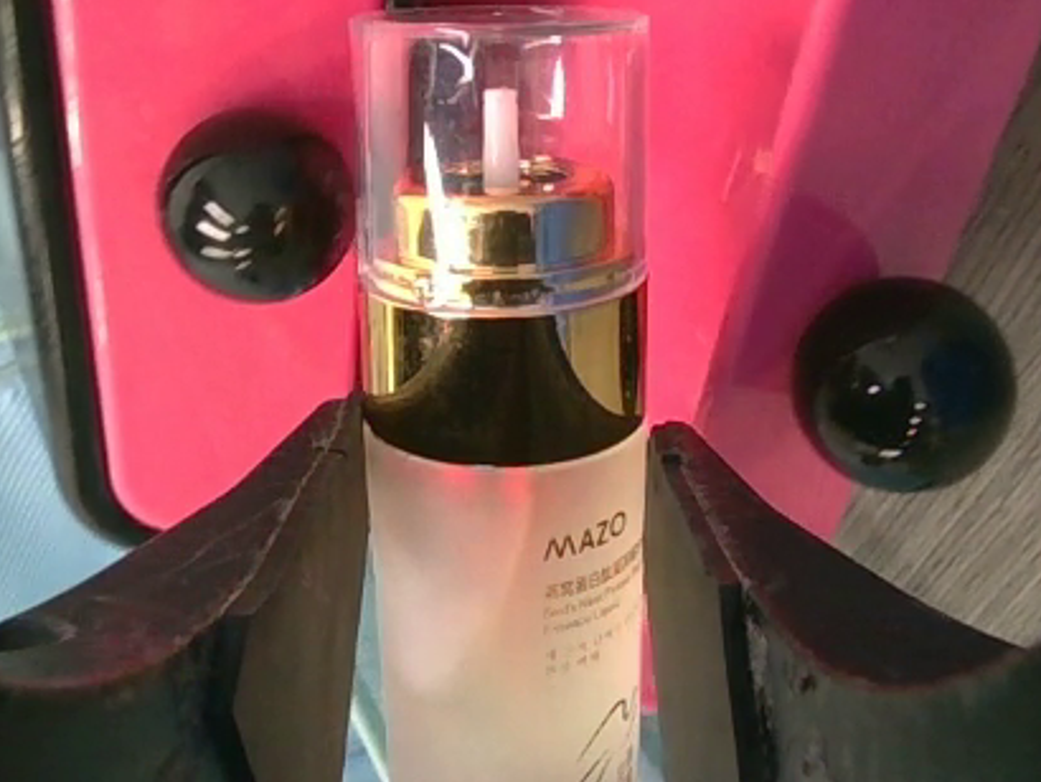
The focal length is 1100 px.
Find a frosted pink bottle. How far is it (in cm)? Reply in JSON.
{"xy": [498, 85], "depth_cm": 11.6}
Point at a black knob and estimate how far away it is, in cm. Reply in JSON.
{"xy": [902, 356], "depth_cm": 14.5}
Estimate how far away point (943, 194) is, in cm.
15.4
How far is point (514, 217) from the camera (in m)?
0.119
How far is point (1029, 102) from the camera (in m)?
0.221
